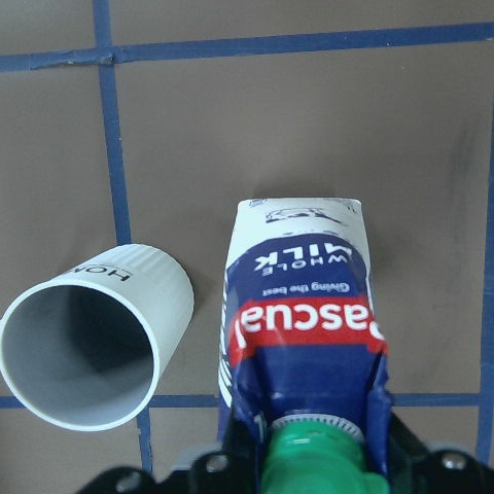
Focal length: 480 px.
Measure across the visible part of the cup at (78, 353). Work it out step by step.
True size: about 11.8 cm
Opposite edges: (23, 403), (178, 264)
Size in the image = sqrt((178 - 23)^2 + (403 - 264)^2) = 208 px
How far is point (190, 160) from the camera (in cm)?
30.8
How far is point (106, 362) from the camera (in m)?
0.307
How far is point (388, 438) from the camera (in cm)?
12.6
